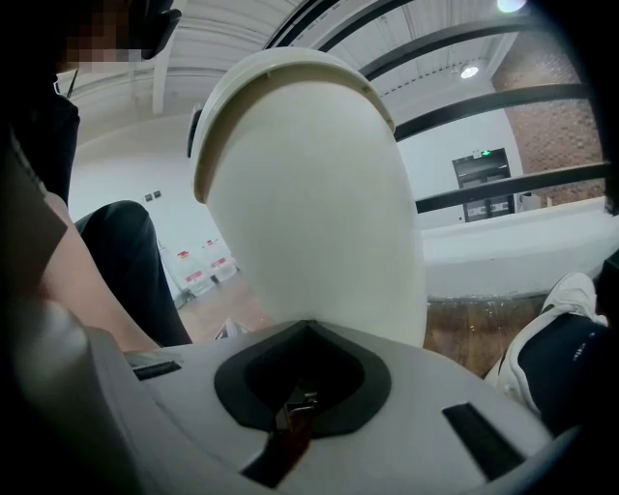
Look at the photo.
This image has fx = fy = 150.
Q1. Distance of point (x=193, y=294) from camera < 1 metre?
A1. no

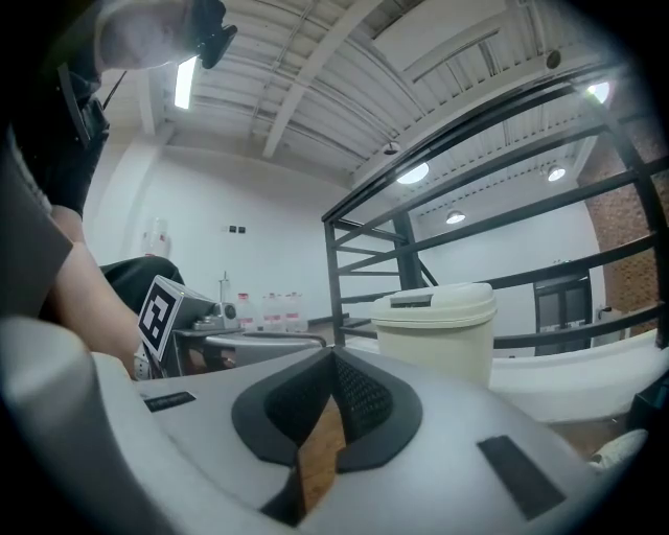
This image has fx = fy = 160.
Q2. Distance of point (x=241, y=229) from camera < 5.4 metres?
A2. yes

